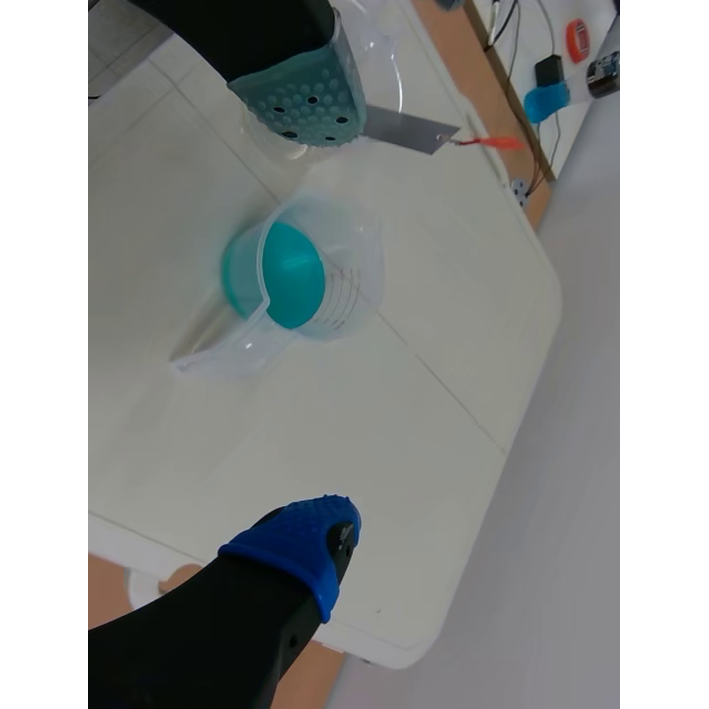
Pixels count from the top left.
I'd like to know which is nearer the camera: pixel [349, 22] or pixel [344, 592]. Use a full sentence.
Out of pixel [349, 22] and pixel [344, 592], closest to the camera is pixel [349, 22].
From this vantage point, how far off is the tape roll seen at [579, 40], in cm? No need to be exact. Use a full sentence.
The scene depth at the tape roll seen at [579, 40] is 105 cm.
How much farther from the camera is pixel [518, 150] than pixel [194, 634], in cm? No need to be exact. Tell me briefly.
The extra depth of pixel [518, 150] over pixel [194, 634] is 87 cm.
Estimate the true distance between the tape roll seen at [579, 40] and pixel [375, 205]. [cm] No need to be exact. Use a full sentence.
The estimated distance from pixel [375, 205] to the tape roll seen at [579, 40] is 105 cm.
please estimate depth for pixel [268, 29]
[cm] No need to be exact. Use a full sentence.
Relative to the camera, pixel [268, 29] sits at a depth of 8 cm.
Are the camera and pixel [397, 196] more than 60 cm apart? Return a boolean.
False
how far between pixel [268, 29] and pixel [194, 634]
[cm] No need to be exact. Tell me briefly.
Pixel [268, 29] and pixel [194, 634] sit about 11 cm from each other.
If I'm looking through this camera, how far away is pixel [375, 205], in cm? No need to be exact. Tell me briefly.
The range from the camera to pixel [375, 205] is 41 cm.
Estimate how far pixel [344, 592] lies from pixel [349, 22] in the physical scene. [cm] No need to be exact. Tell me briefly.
From pixel [349, 22] to pixel [344, 592] it is 46 cm.
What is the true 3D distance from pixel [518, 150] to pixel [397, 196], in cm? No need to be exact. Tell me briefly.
distance from pixel [518, 150] to pixel [397, 196] is roughly 67 cm
